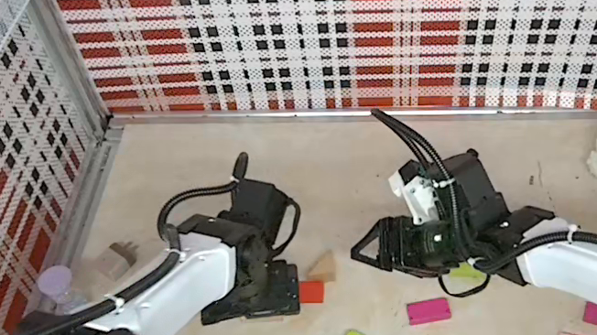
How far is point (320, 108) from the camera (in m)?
1.289
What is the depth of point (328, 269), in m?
1.017
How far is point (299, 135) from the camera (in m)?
1.234
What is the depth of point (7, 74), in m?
1.010
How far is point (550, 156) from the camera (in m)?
1.172
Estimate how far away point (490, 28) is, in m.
1.158
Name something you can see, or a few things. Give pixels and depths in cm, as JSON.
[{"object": "natural wood triangle block", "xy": [325, 266], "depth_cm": 101.2}]
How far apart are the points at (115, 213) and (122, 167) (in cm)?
10.0
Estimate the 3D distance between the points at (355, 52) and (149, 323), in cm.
76.7
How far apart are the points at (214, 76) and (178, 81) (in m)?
0.074
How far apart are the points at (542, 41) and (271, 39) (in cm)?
47.4
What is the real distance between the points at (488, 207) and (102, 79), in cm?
79.7
